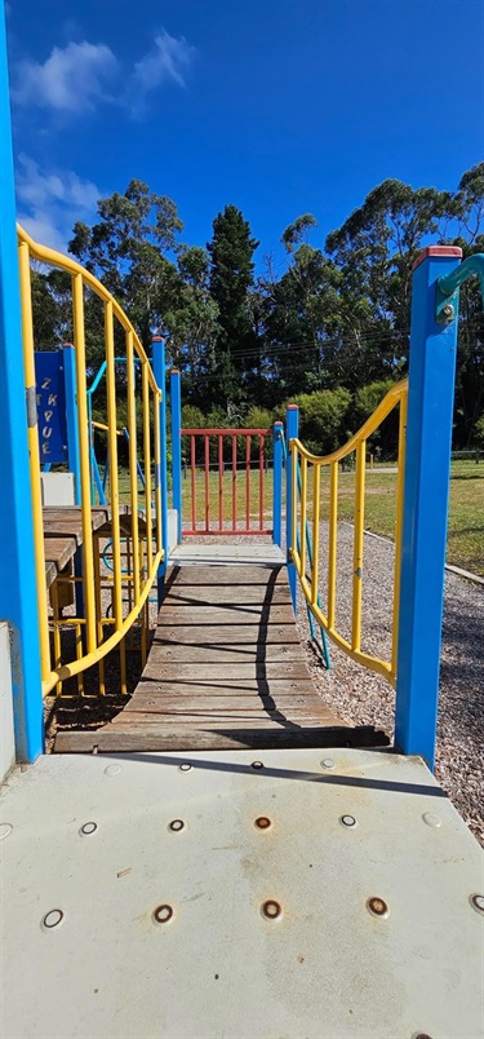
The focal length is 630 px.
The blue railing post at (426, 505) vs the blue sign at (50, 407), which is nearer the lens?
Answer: The blue railing post.
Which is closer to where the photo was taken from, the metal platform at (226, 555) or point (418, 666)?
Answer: Pretty sure it's point (418, 666).
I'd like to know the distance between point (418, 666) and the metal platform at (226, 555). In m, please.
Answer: About 2.42 m.
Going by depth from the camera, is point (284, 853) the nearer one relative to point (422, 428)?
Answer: Yep
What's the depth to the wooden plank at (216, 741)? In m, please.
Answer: Somewhere near 1.62 m.
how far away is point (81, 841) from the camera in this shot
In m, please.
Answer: About 1.30 m from the camera.
